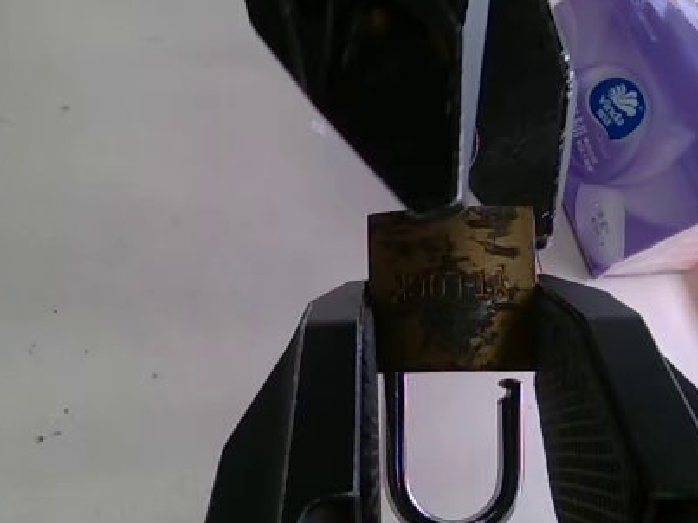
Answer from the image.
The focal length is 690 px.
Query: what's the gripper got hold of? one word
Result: Padlock
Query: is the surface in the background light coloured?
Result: Yes, it's pale.
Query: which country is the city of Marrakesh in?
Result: Morocco
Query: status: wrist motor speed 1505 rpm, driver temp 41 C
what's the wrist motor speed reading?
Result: 1505 rpm
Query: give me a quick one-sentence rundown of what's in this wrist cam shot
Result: Black gripper fingers are holding a worn brass padlock with its shackle open over a pale surface, with a purple Vinda packet at the upper right.
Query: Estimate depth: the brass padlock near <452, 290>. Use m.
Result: 0.093
